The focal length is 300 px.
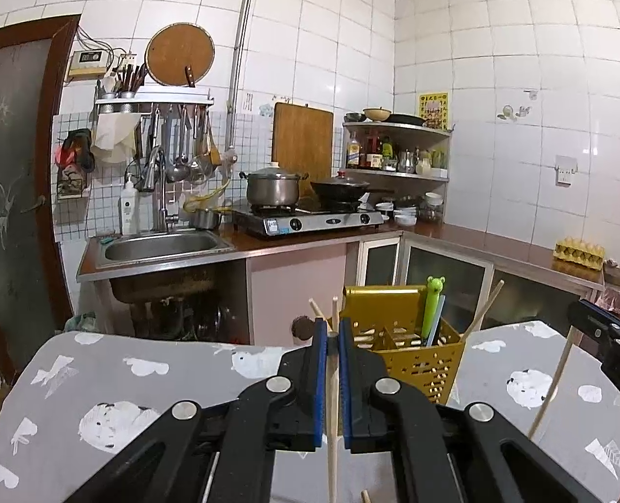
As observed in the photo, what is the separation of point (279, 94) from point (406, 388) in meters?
1.818

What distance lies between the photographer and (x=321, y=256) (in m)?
1.376

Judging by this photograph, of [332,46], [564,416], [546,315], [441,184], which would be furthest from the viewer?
[441,184]

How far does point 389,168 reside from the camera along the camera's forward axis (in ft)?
6.217

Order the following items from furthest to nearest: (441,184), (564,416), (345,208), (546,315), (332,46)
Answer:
1. (441,184)
2. (332,46)
3. (345,208)
4. (546,315)
5. (564,416)

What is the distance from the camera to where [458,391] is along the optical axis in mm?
379

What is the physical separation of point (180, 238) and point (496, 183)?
1844 millimetres

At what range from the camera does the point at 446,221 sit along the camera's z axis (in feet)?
6.473

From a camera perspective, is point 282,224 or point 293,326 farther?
point 293,326

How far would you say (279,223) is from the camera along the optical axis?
121.9 centimetres

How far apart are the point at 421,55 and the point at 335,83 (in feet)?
2.618

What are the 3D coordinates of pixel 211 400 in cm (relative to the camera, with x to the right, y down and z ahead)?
(-13.5, 19.9, 35.6)

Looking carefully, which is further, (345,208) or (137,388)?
(345,208)

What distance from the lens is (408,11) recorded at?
1847mm

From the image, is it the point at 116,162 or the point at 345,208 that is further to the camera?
the point at 345,208

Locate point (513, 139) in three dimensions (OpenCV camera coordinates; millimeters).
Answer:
(1260, -715, 1476)

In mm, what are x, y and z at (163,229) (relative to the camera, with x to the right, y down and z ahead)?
(-706, -105, 1327)

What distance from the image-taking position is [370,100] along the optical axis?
6.651ft

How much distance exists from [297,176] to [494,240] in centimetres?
117.0

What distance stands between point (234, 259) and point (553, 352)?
3.511 ft

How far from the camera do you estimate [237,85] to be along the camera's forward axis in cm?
143.0

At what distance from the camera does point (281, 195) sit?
4.361ft

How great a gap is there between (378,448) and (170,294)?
109.4 cm
